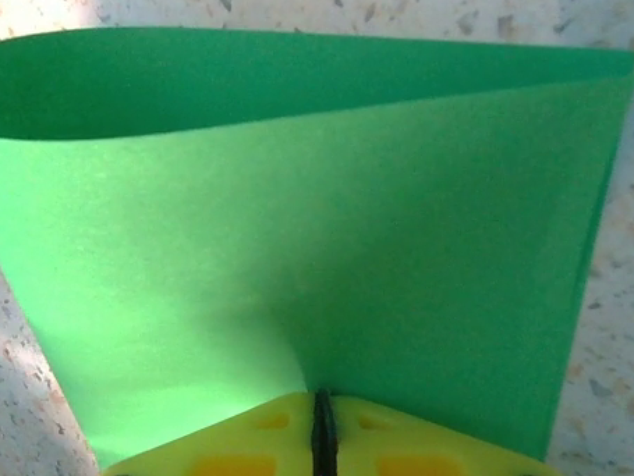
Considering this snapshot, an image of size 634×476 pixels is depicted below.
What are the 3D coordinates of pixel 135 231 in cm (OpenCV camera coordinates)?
(-3.2, -0.1, 9.5)

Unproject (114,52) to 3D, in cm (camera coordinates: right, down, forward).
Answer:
(-3.2, -3.0, 8.6)

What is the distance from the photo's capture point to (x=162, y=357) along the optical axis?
105mm

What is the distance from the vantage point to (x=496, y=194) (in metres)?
0.07

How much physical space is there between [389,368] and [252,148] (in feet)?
0.13

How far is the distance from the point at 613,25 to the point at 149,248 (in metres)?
0.08

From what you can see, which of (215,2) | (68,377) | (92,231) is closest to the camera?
(215,2)

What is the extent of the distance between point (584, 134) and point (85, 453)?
0.14m

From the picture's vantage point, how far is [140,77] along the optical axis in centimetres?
8.6

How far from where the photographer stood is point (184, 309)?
98 millimetres

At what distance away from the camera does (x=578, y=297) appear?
0.217ft

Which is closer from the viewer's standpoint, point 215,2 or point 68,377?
point 215,2

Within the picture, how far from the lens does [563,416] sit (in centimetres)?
7.3

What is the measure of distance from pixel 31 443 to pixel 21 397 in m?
0.02

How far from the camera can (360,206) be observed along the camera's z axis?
0.08 m

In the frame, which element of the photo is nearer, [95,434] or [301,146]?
[301,146]

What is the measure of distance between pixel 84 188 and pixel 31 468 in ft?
0.37

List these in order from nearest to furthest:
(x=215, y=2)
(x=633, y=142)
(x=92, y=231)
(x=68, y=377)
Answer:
(x=633, y=142) < (x=215, y=2) < (x=92, y=231) < (x=68, y=377)

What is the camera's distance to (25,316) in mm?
124

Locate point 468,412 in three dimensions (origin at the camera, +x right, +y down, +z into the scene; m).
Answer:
(0.022, 0.026, 0.081)

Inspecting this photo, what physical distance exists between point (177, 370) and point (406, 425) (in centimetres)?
4.9

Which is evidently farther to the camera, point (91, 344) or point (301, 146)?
point (91, 344)

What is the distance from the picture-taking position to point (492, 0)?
2.36 inches
